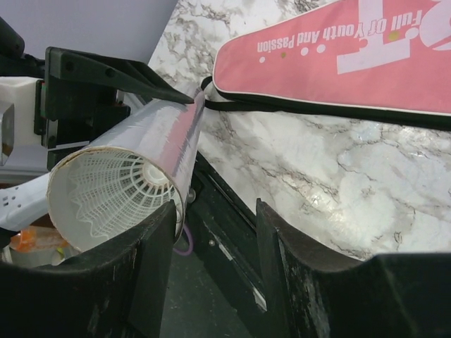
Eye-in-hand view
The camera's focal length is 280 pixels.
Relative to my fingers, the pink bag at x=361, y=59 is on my right.
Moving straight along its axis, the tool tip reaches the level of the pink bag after 9.9 inches.
